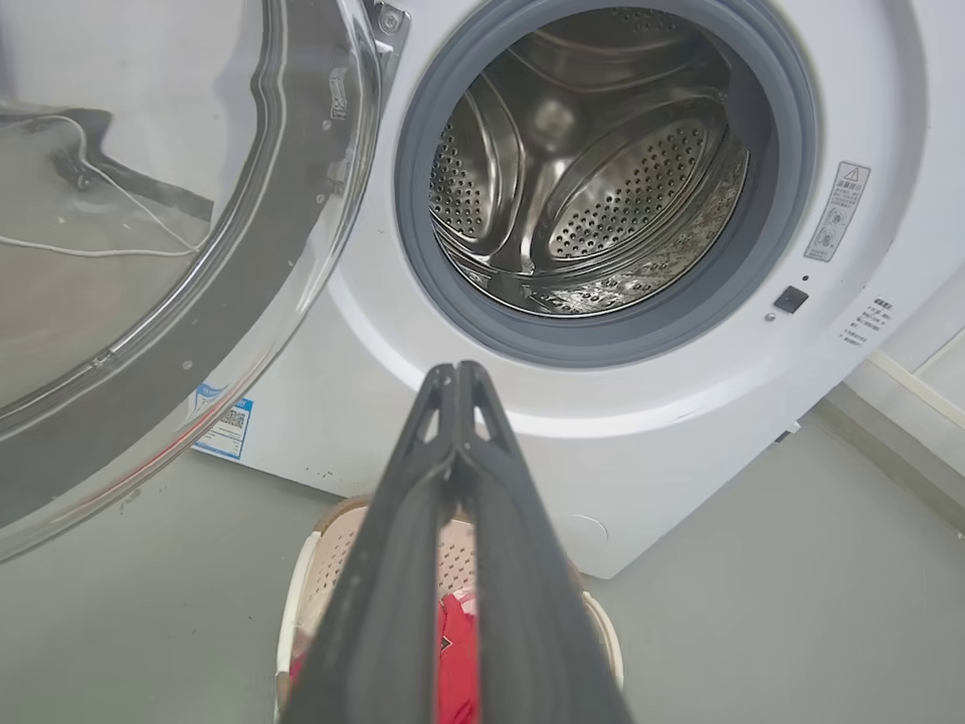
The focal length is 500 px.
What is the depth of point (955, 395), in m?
1.492
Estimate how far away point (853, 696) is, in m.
0.752
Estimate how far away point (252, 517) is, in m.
0.601
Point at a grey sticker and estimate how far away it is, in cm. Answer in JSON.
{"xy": [852, 174], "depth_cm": 38.4}
